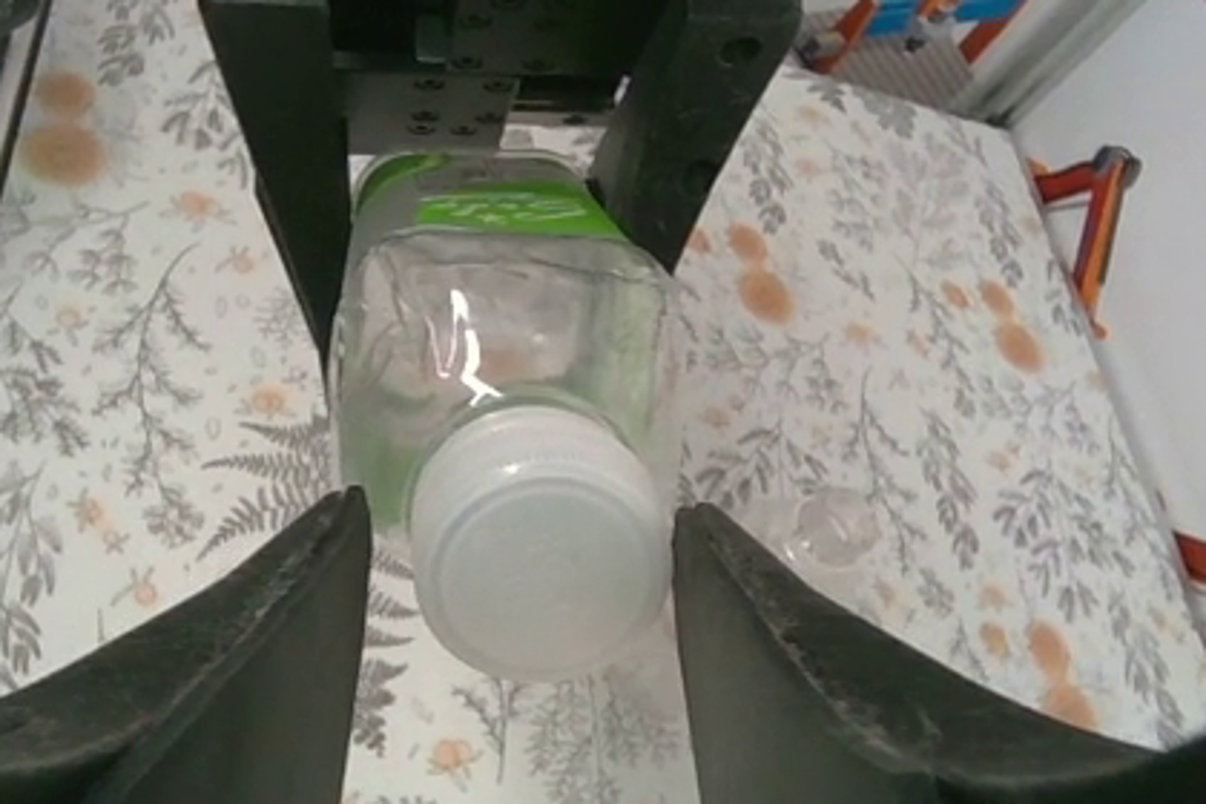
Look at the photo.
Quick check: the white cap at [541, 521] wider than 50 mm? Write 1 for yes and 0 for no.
0
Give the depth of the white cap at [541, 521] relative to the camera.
I'd estimate 0.136 m.
